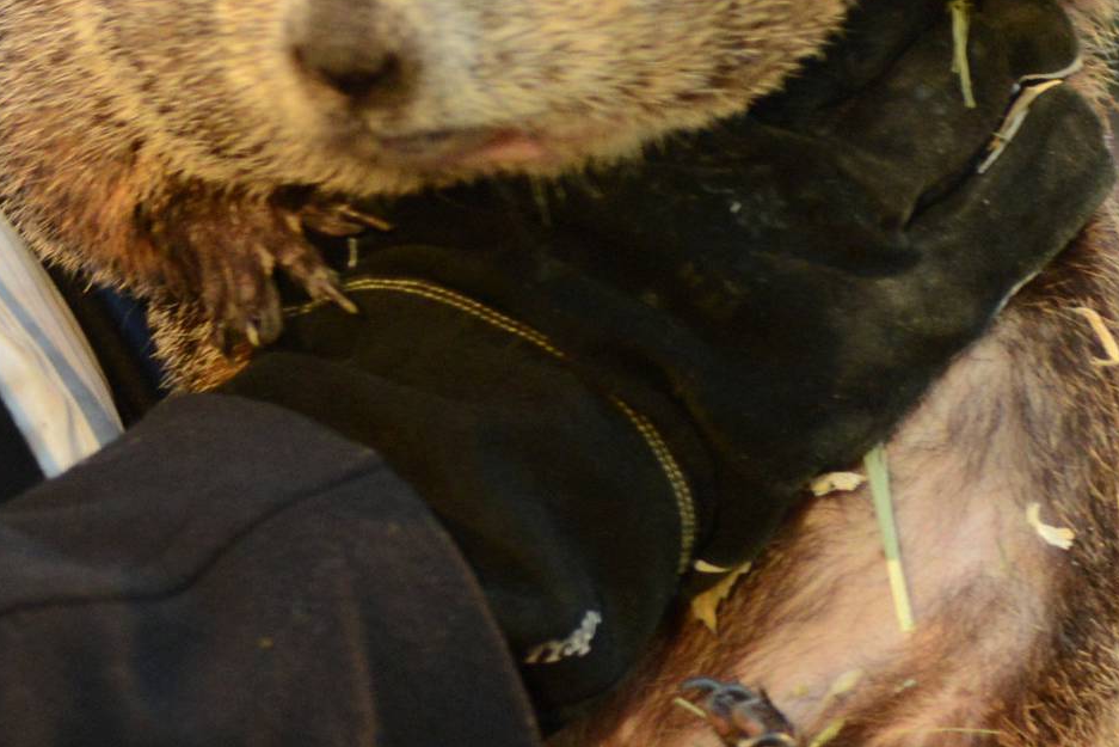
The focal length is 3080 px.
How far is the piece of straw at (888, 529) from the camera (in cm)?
238.5
